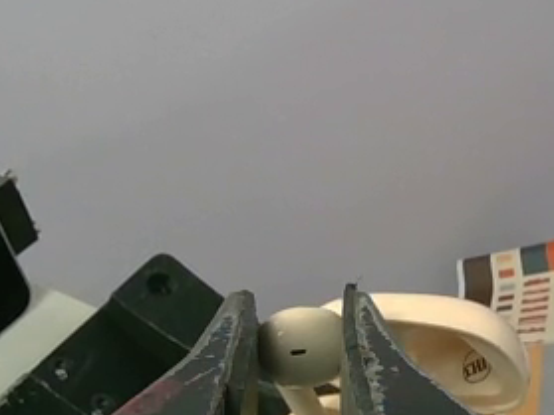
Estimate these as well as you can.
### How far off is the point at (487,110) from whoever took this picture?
0.692 meters

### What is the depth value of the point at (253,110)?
0.633 meters

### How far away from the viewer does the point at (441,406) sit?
0.091 meters

